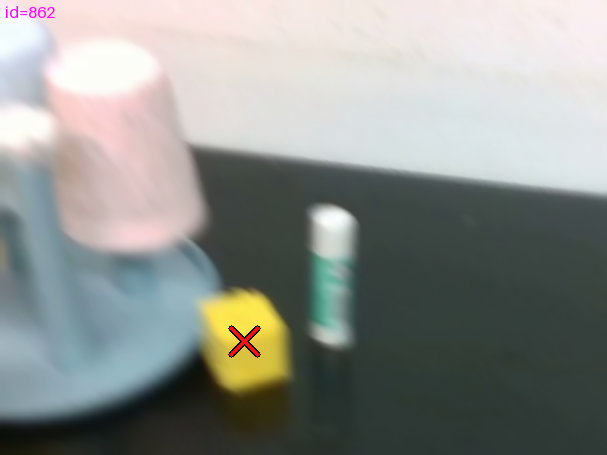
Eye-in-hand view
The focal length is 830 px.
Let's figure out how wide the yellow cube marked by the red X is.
3.9 centimeters
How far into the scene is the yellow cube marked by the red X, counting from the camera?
37.2 centimeters
